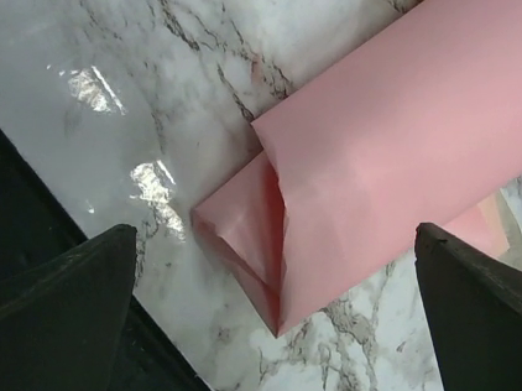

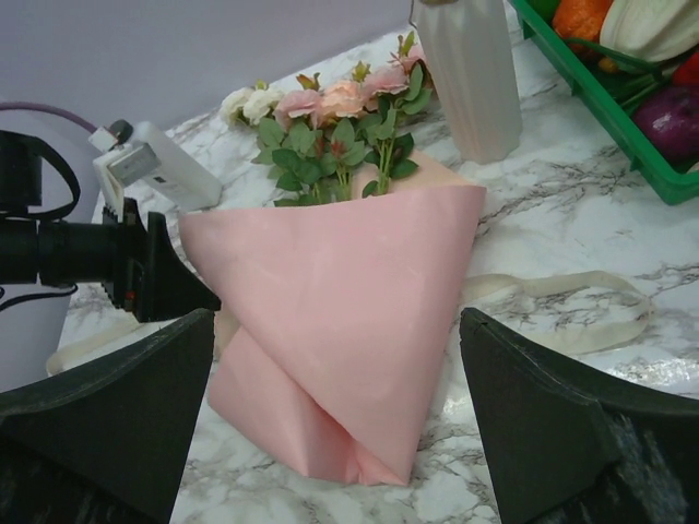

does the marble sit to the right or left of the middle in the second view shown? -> right
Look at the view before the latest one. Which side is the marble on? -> left
